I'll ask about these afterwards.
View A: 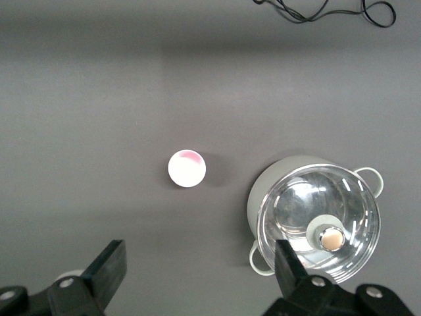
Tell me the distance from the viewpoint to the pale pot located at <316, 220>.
44.9 cm
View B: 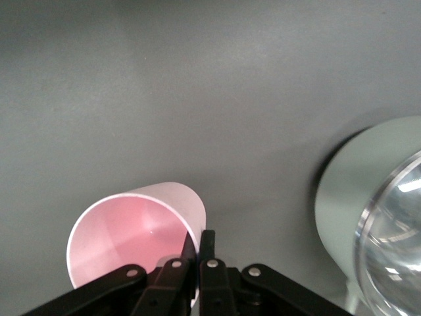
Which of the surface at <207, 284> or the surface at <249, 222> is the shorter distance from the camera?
The surface at <207, 284>
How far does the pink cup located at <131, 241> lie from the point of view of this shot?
18.9 cm
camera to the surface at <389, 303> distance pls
29.3 cm
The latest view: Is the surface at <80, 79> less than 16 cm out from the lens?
No
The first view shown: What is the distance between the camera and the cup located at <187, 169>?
56.7 cm
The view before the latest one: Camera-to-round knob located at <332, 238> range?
43.0 cm
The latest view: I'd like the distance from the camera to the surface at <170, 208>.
13.8 cm
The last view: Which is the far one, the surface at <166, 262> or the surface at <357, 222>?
The surface at <357, 222>
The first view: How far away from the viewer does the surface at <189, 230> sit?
62.0 cm
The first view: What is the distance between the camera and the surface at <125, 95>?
57.9 cm
